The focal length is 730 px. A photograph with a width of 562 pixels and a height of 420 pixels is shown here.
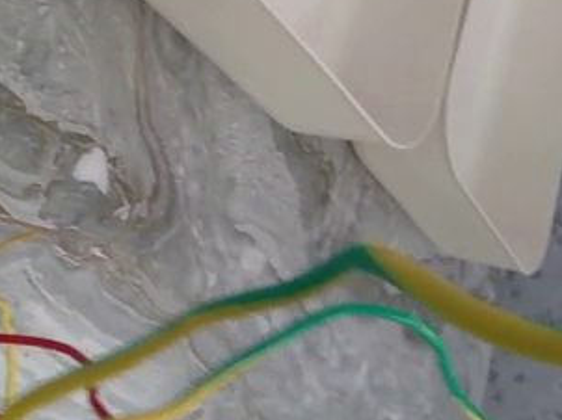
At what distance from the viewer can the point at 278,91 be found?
0.361 metres

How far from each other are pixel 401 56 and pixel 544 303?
19.60 inches

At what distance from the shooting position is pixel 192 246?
0.376 meters

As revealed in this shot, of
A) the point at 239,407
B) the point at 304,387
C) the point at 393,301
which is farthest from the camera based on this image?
the point at 393,301

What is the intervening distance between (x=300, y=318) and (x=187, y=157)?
0.518 feet

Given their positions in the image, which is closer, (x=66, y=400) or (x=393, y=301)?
(x=66, y=400)

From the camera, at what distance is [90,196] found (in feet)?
1.033

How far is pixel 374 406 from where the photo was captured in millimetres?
571

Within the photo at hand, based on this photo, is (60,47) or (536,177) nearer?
(60,47)

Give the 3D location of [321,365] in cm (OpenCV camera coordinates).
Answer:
(2.5, 10.2, 49.7)

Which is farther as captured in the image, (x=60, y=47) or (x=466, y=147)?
(x=466, y=147)

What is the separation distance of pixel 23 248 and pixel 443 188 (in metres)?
0.286

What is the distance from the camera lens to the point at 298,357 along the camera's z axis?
1.546 feet

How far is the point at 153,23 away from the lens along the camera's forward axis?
1.101ft

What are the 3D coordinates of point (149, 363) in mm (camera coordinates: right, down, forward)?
(-64, 74, 358)

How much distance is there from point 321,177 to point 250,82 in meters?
0.125

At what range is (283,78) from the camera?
1.126 feet

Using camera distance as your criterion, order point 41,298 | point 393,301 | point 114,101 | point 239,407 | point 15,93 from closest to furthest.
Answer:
point 15,93 < point 41,298 < point 114,101 < point 239,407 < point 393,301

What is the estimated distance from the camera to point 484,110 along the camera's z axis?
0.693 metres

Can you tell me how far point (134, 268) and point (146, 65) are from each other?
9.5 centimetres

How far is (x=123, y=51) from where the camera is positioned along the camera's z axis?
1.055 ft

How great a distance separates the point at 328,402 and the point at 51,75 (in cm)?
31.2

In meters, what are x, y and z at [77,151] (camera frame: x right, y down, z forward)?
(-0.087, -0.025, 0.306)
